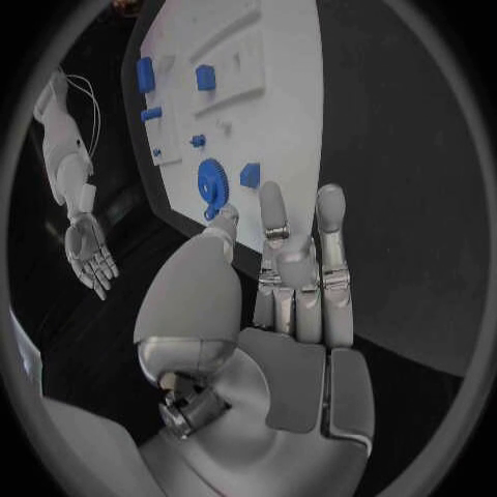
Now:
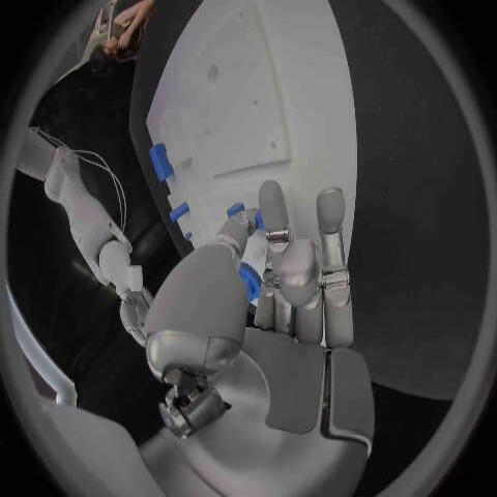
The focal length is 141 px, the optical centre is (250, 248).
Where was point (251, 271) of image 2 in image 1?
[213, 163]
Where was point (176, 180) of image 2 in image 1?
[156, 94]
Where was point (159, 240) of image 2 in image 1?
[134, 202]
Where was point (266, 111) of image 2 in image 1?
out of view
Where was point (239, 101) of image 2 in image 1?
out of view
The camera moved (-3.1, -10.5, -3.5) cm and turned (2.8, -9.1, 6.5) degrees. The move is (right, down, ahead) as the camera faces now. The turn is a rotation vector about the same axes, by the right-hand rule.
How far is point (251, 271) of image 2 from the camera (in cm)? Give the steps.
Same point in image 1: (213, 163)
Lens distortion: too large to triangulate
Depth by eye ≈ 21.4 cm
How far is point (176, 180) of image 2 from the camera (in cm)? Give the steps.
Same point in image 1: (156, 94)
Lens distortion: too large to triangulate
Depth by eye ≈ 25.5 cm
